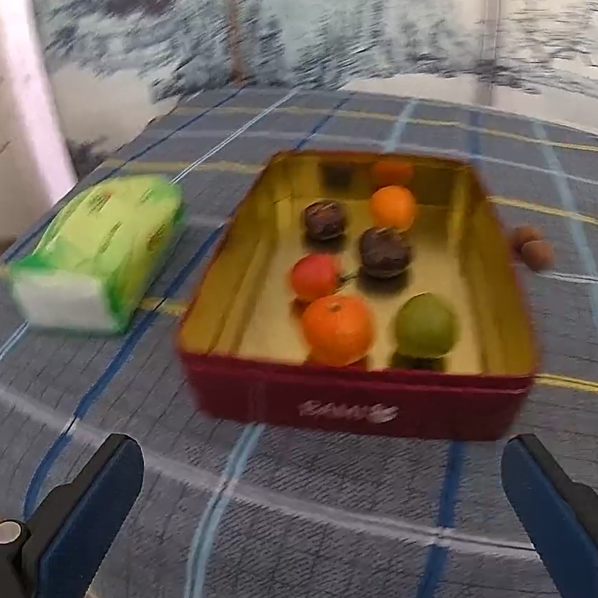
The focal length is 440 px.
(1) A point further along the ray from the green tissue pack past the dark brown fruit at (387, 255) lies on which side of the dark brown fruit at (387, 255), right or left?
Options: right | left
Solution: right
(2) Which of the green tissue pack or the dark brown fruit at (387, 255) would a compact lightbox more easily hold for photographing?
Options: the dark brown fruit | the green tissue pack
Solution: the dark brown fruit
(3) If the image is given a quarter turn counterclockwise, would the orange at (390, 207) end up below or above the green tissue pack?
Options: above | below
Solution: above
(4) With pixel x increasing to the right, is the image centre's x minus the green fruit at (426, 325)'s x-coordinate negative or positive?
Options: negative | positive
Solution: negative
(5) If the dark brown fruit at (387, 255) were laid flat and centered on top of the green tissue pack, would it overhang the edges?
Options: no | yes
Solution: no
